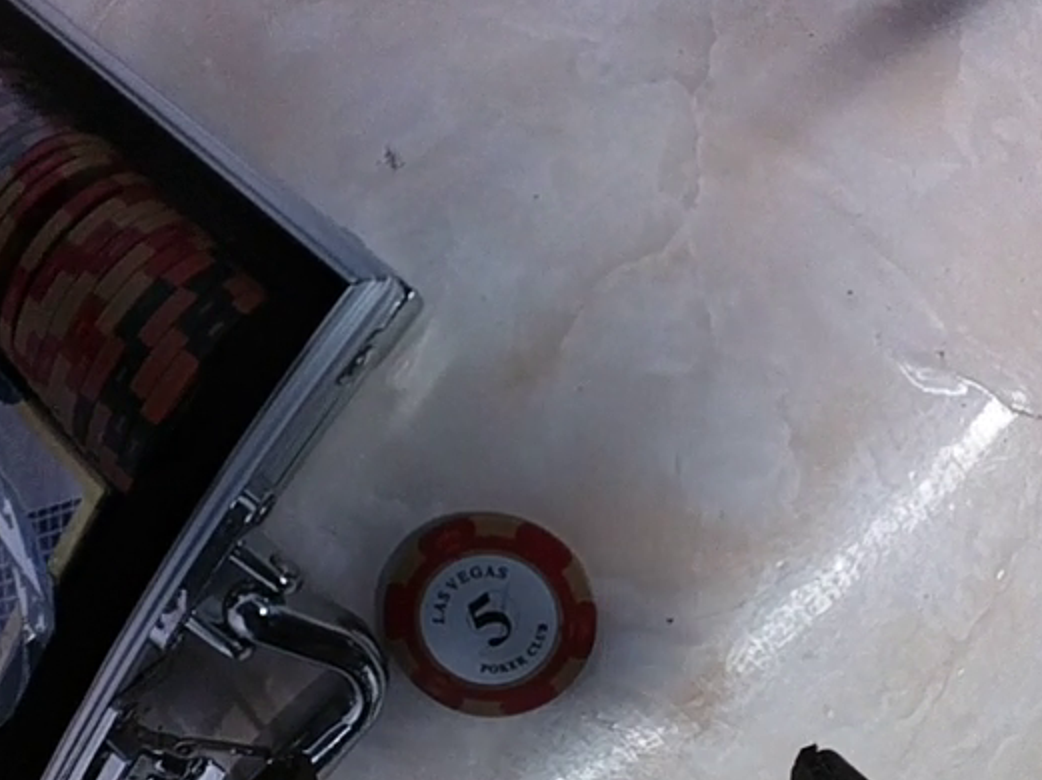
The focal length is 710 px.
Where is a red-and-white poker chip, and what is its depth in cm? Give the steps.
Position in the image: (487, 605)
Opposite edges: (383, 615), (595, 615)
Size in the image = 595 - 383 = 212 px
True size ≈ 4.0 cm
Distance = focal length * true size / size in the image = 710 * 4.0 / 212 = 13.4 cm
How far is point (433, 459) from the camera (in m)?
0.129
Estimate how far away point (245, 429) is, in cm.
9.7
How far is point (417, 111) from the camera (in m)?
0.124
